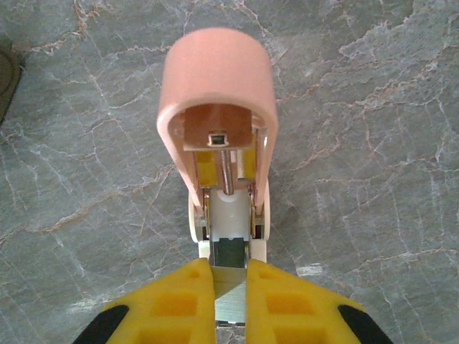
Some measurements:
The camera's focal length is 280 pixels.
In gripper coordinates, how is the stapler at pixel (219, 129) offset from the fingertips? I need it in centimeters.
left 0.3, then up 5.7, then back 2.0
